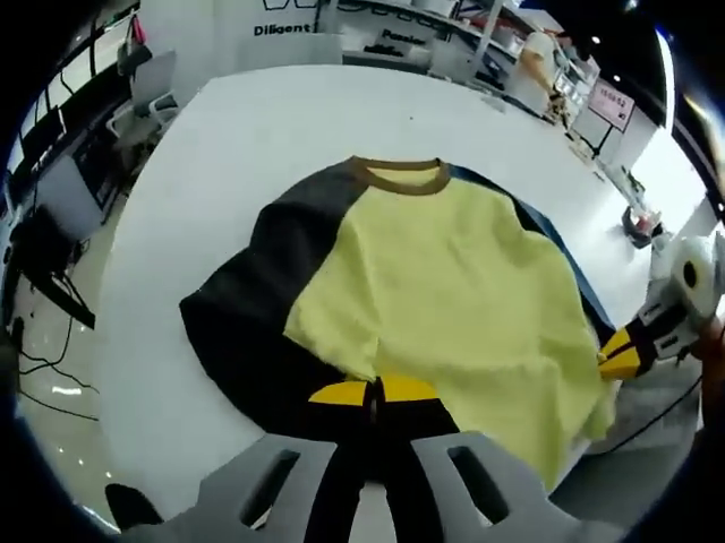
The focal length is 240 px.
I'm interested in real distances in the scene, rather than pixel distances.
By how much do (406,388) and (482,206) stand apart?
9.28 inches

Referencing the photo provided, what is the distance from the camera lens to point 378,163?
0.885ft

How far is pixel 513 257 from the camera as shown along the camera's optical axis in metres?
0.224

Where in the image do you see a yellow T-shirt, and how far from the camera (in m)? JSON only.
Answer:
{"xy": [454, 293], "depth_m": 0.187}

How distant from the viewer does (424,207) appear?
242 mm

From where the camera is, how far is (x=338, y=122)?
331 mm

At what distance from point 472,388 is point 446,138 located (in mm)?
401

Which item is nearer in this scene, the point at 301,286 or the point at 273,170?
the point at 301,286

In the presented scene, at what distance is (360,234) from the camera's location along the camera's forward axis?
19.4 cm

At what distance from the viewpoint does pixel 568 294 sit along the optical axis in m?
0.190

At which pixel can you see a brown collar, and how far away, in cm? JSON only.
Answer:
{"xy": [397, 175], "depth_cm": 26.4}

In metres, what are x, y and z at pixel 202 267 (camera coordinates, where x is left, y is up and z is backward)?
(0.138, 0.003, -0.167)

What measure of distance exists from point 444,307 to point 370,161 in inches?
7.56

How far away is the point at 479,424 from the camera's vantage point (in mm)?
132

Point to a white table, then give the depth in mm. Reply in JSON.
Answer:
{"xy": [227, 136], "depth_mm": 278}

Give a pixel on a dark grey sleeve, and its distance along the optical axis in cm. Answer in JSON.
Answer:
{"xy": [262, 293], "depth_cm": 13.9}

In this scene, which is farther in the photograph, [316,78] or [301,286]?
[316,78]

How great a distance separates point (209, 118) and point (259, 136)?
0.588 ft

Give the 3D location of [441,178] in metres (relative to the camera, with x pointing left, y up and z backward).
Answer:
(-0.092, 0.117, -0.276)

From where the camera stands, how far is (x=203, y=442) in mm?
101
